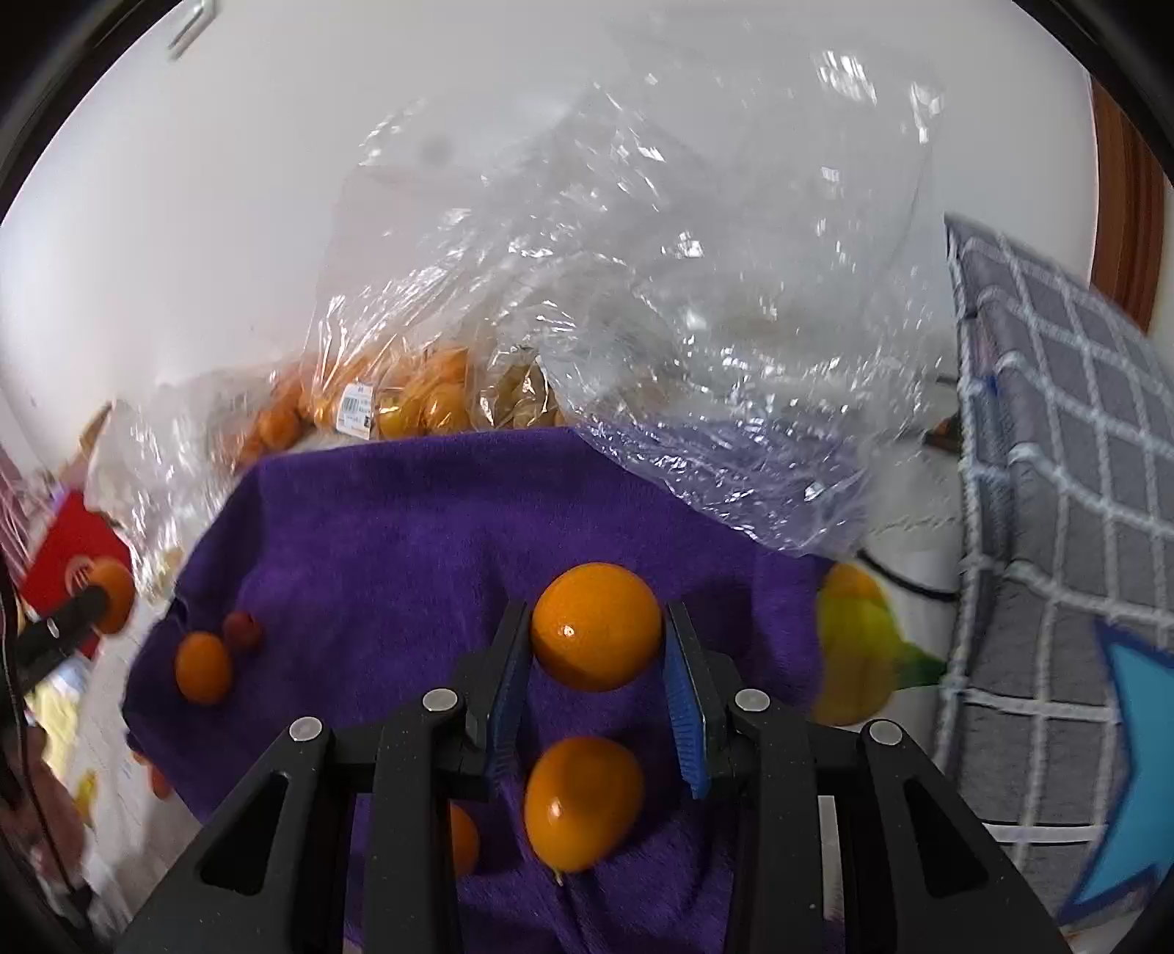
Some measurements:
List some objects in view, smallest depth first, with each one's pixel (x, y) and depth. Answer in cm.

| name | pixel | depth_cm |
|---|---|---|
| clear plastic bag | [693, 256] | 17.1 |
| purple cloth | [367, 572] | 20.9 |

